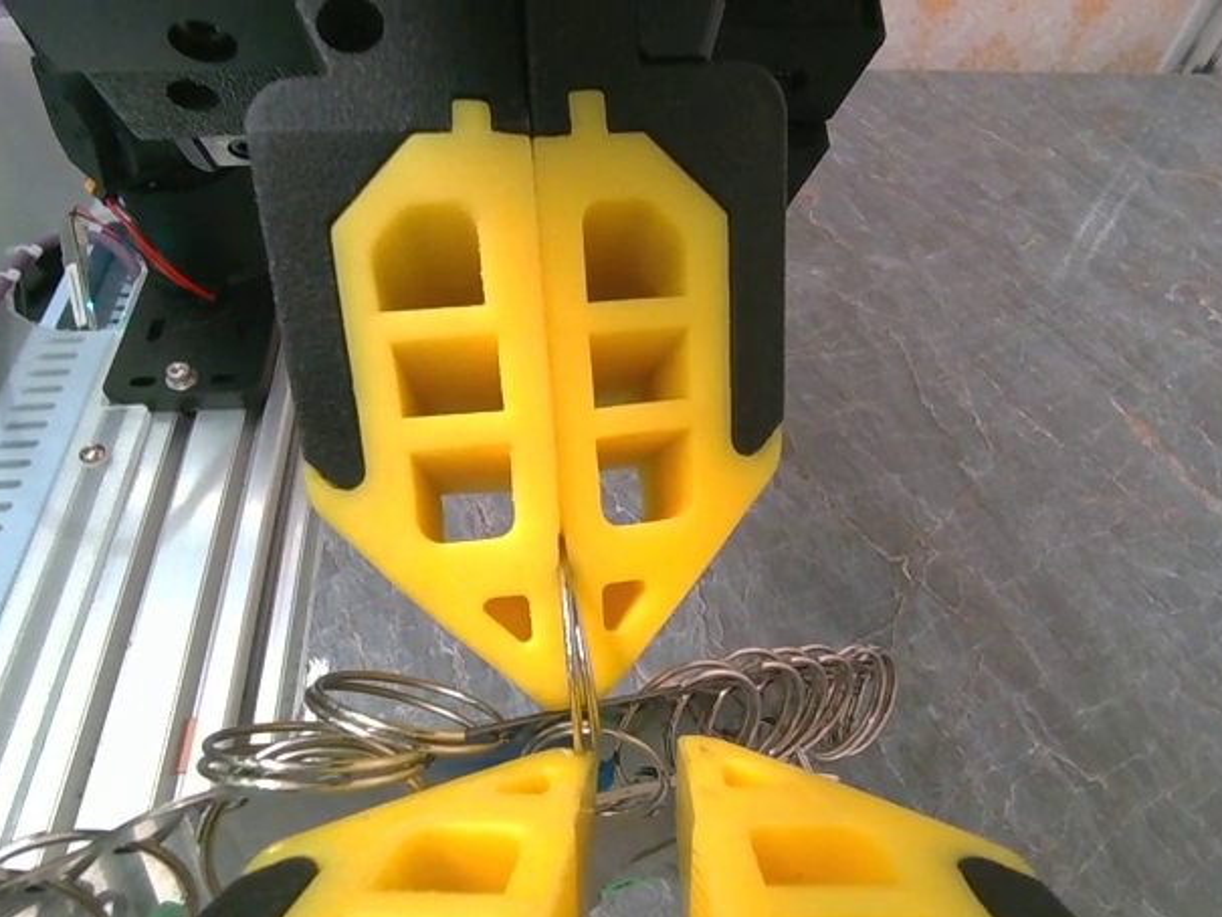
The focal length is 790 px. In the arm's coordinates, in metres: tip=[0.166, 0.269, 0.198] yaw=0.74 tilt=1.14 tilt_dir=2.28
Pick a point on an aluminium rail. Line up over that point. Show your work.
Aluminium rail: at (104, 546)
Where the gripper would land: below the image
Gap right in the image ~ -0.202 m
Gap up in the image ~ 0.145 m
Image right, in the arm's axes = (cos(yaw), sin(yaw)) = (cos(0.74), sin(0.74)) = (0.738, 0.674)
Image up, in the arm's axes = (-sin(yaw), cos(yaw)) = (-0.674, 0.738)
Move = gap right * image right + gap up * image up = -0.202 * (0.738, 0.674) + 0.145 * (-0.674, 0.738) = (-0.247, -0.029) m
Goal = tip + move = (0.166, 0.269) + (-0.247, -0.029) = (-0.081, 0.240) m
Length of the move = sqrt((-0.247)**2 + (-0.029)**2) = 0.249 m
Lined up to begin with (within 0.02 m)? 0.249 >= 0.02, so no
